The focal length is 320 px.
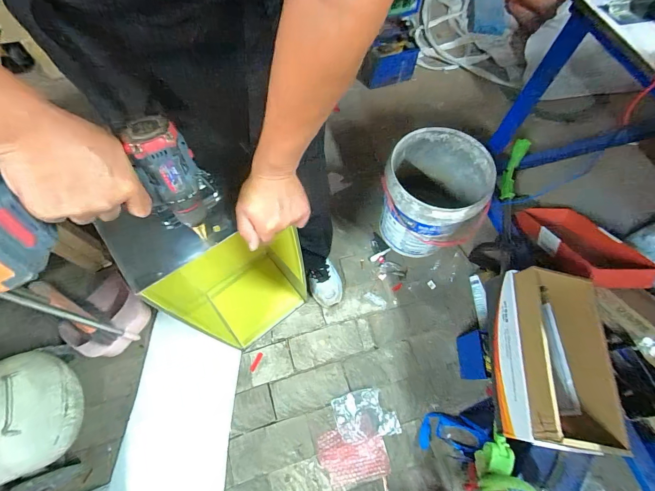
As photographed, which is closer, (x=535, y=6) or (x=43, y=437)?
(x=43, y=437)

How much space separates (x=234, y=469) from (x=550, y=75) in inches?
54.52

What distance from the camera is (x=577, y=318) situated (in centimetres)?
82.3

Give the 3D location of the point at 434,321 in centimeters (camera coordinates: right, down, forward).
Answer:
(37.4, 26.7, 111.6)

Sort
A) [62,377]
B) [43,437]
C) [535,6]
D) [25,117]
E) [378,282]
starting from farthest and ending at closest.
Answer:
[535,6] → [378,282] → [62,377] → [43,437] → [25,117]

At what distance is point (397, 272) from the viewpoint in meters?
1.179

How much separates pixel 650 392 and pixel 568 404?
21.1 cm

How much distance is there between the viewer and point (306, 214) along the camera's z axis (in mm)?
516

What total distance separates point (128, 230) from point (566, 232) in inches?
58.61

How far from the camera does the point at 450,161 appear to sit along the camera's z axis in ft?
3.569

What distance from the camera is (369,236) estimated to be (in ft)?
4.036

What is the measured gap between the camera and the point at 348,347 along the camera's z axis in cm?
106.3

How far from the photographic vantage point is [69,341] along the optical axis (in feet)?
3.196

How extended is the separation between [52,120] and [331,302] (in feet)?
2.977

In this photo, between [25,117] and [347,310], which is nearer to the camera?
[25,117]

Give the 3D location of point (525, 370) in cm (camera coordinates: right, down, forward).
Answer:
(46.3, 29.2, 74.5)

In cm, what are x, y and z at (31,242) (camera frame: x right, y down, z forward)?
(-29.8, -0.3, 32.1)

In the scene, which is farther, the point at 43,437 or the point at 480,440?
the point at 480,440

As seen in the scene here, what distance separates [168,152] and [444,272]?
100.5 centimetres

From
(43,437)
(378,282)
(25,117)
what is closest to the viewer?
(25,117)

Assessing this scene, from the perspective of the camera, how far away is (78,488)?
877 mm

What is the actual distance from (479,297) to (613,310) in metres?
0.350

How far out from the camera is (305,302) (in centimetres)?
111.5
